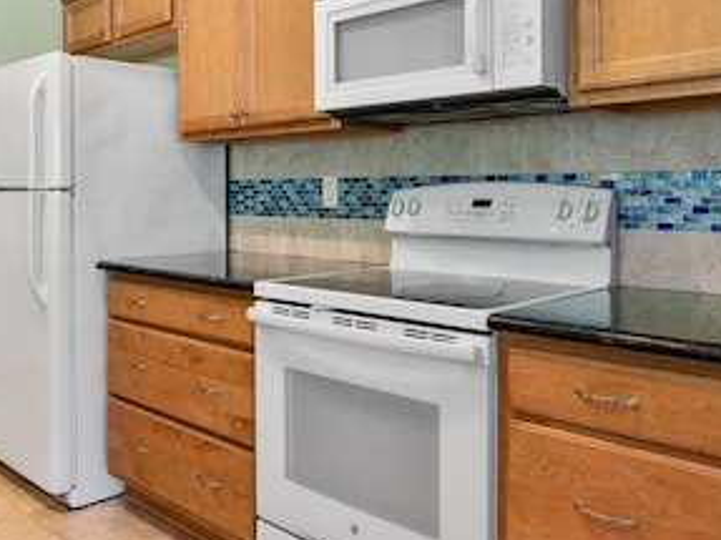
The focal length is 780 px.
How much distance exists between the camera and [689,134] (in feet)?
6.33

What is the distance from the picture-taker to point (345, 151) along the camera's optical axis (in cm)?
282

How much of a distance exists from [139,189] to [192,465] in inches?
42.9

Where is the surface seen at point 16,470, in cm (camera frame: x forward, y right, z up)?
(317, -138, -79)

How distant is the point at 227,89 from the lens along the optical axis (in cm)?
274

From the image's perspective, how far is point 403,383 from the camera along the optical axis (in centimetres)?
179

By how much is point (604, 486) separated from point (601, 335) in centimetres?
29

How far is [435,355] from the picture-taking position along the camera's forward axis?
1681mm

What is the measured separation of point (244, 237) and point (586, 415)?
2.01 meters

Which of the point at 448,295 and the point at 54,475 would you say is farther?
the point at 54,475

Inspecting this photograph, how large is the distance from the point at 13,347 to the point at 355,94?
5.94 feet

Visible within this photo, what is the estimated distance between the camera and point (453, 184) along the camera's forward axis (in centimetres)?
239

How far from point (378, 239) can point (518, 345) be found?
118cm

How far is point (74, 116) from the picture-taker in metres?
2.75

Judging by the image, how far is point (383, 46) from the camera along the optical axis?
83.5 inches

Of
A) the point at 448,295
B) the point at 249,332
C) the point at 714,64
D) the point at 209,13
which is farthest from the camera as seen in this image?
the point at 209,13

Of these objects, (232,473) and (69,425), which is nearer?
(232,473)

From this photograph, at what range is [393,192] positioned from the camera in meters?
2.64

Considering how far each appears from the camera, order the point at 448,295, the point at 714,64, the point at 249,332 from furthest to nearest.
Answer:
1. the point at 249,332
2. the point at 448,295
3. the point at 714,64

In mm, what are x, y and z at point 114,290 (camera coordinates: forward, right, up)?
(2882, -911, -67)

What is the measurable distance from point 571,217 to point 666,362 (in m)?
0.74

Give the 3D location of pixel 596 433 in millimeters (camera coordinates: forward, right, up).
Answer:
(1504, 444, -302)
